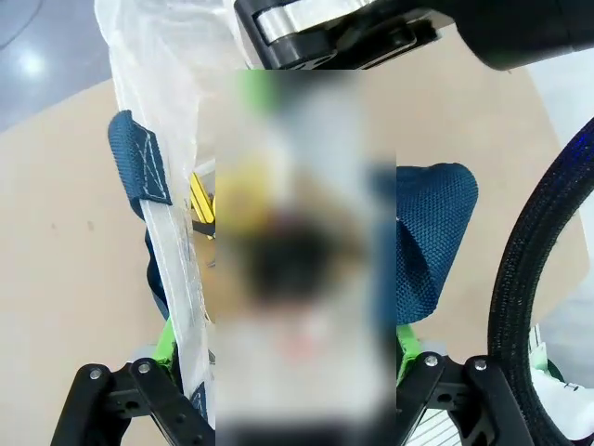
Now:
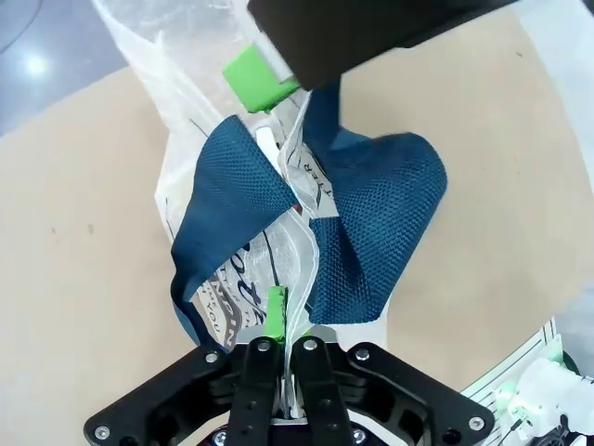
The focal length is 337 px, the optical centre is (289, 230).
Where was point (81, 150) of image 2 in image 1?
[81, 149]
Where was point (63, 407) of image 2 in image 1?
[54, 402]
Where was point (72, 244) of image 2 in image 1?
[70, 240]
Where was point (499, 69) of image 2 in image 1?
[488, 84]
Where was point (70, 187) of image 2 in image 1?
[69, 184]
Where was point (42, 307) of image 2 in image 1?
[37, 301]
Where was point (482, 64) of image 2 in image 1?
[471, 79]
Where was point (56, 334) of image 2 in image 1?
[49, 329]
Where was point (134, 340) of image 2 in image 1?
[127, 336]
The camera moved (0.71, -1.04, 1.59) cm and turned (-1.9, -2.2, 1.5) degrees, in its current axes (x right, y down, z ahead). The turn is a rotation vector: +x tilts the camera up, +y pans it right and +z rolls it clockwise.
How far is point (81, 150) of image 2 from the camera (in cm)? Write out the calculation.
In image 1: (81, 149)
Lens distortion: too large to triangulate
Depth by eye ≈ 38.4 cm
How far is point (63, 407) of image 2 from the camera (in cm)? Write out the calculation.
In image 1: (54, 402)
Lens distortion: too large to triangulate
Depth by eye ≈ 33.7 cm
